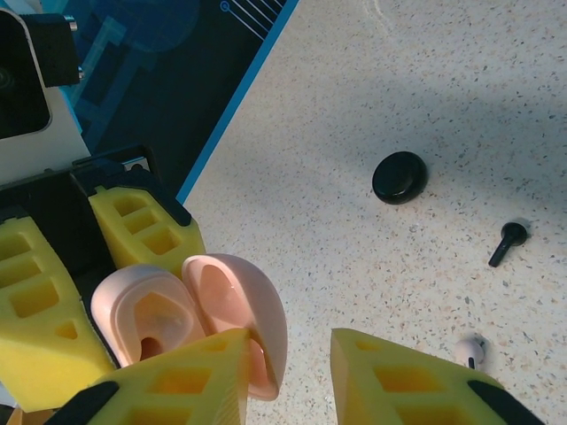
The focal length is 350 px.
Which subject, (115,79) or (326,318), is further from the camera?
(115,79)

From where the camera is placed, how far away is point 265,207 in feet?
1.510

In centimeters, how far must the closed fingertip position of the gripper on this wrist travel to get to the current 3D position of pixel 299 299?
26.8

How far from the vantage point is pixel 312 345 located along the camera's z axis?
0.322 m

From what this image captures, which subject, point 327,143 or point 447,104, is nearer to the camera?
point 447,104

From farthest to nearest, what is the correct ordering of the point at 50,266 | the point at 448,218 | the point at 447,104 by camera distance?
the point at 447,104, the point at 448,218, the point at 50,266

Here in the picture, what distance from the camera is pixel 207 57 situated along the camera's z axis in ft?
2.178

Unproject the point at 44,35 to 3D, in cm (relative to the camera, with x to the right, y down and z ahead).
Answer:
(-7.9, -5.9, 11.3)

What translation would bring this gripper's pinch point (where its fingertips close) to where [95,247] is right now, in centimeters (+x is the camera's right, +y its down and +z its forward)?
(-8.5, -2.1, 5.8)

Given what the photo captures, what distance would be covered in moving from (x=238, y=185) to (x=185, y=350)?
1.531 feet

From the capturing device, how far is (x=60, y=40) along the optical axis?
117mm

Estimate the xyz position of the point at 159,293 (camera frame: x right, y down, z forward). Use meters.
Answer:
(-0.031, 0.020, 0.087)

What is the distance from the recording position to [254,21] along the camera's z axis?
2.231ft

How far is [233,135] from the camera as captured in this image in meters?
0.615

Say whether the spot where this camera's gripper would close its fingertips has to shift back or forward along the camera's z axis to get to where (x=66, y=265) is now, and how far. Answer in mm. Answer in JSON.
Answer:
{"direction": "forward", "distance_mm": 51}

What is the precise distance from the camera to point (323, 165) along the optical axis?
0.407 meters

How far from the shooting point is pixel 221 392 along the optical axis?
6.1 cm

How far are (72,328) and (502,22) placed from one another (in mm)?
382

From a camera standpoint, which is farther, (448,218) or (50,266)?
(448,218)

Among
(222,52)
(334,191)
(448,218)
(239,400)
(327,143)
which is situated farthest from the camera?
(222,52)

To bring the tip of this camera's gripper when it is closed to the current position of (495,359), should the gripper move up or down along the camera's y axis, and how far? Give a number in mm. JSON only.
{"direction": "down", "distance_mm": 55}

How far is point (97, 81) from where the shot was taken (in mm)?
591

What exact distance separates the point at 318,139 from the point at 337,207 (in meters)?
0.110

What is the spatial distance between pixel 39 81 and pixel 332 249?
27.6cm

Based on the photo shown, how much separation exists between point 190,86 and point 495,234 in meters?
0.601

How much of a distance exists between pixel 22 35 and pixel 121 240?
0.234 ft

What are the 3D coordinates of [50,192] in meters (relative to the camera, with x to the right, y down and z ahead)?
(-0.092, -0.009, 0.134)
